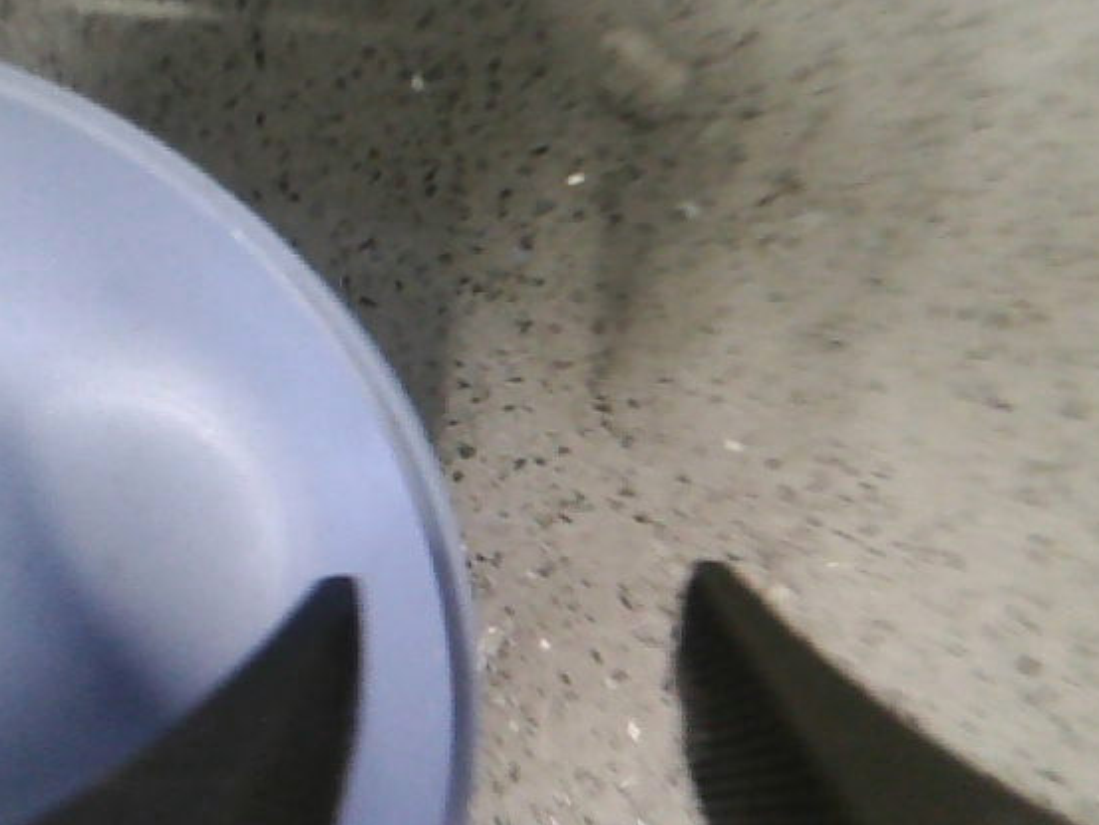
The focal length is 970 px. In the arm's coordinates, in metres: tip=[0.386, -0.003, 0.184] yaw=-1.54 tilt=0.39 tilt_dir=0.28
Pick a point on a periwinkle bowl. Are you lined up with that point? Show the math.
Periwinkle bowl: pixel (106, 478)
Where the gripper would land: (562, 556)
Error right in the image ≈ -0.079 m
Error up in the image ≈ 0.017 m
Image right, in the arm's axes = (cos(yaw), sin(yaw)) = (cos(-1.54), sin(-1.54)) = (0.031, -1.000)
Image up, in the arm's axes = (-sin(yaw), cos(yaw)) = (1.000, 0.031)
Move = error right × image right + error up × image up = -0.079 × (0.031, -1.000) + 0.017 × (1.000, 0.031) = (0.015, 0.080) m
Goal = tip + move = (0.386, -0.003) + (0.015, 0.080) = (0.401, 0.077) m
Distance to move = √(0.015² + 0.080²) = 0.081 m
Lined up (within 0.02 m)? 0.081 ≥ 0.02, so no
